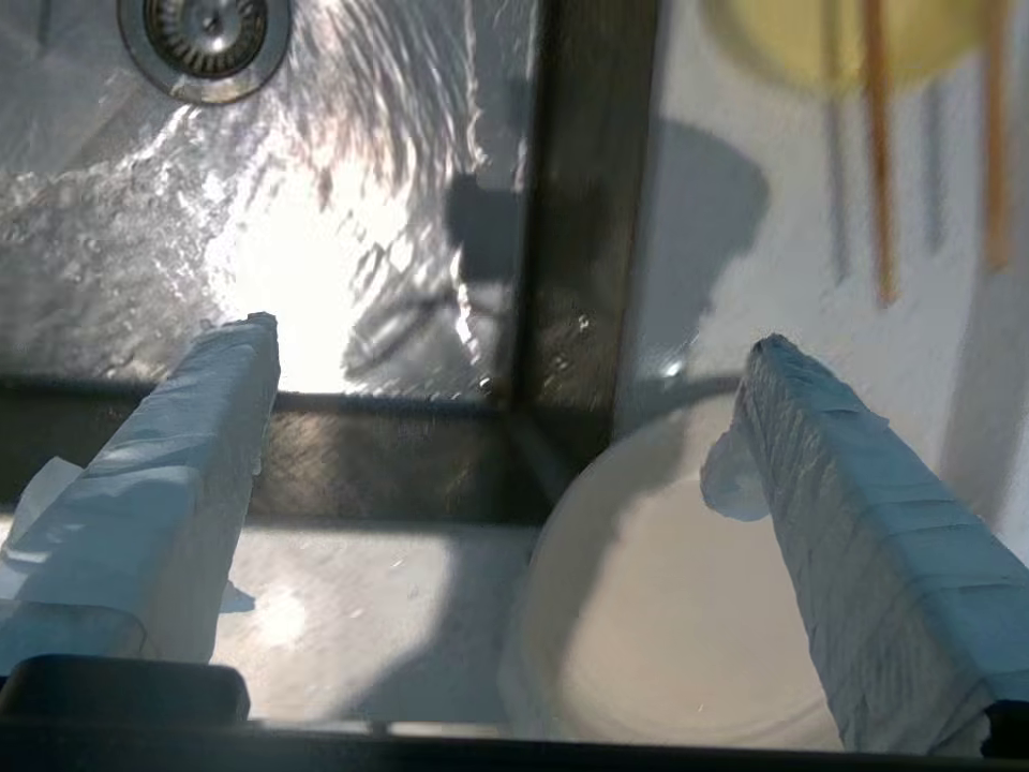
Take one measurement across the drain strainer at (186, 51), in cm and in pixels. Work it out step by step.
Physical size ≈ 10.5 cm
Edges: (130, 51), (284, 51)
Size in pixels = 284 - 130 = 154 px
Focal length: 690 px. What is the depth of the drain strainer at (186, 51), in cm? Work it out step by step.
Depth = focal length * physical size / size in pixels = 690 * 10.5 / 154 = 47.0 cm
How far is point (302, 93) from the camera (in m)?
0.49
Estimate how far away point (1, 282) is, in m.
0.50
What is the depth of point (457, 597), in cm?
34.0
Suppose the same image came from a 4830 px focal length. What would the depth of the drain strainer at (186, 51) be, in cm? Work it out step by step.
Depth = focal length * physical size / size in pixels = 4830 * 10.5 / 154 = 329.3 cm
